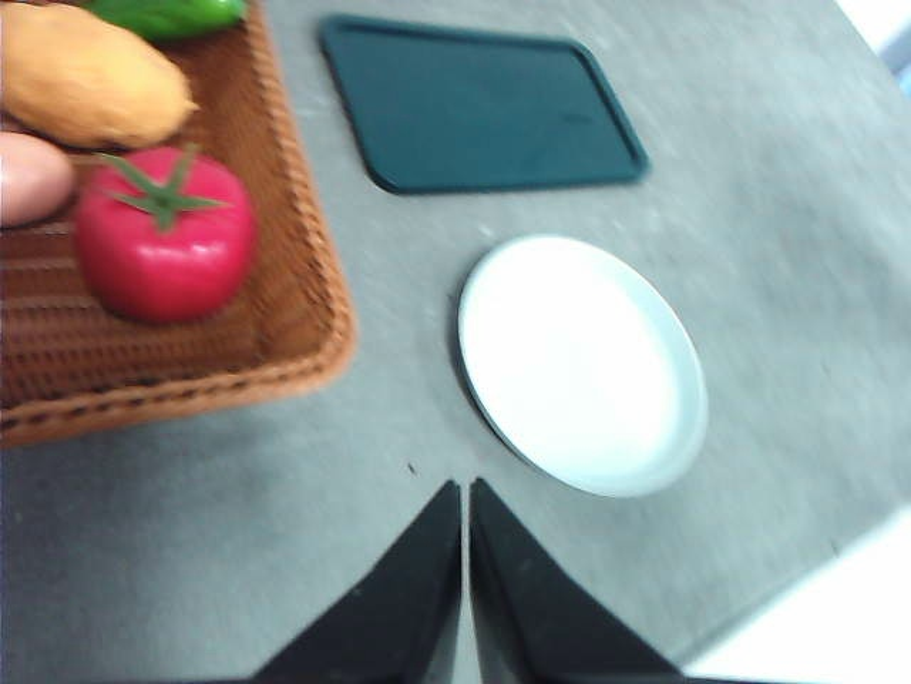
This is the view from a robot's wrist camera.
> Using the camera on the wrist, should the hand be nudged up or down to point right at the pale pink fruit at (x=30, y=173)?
up
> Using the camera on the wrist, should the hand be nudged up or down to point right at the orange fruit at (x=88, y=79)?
up
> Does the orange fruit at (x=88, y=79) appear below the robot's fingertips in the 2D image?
no
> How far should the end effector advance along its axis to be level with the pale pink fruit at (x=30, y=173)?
8.1 inches
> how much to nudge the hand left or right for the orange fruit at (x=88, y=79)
7.2 inches to the left
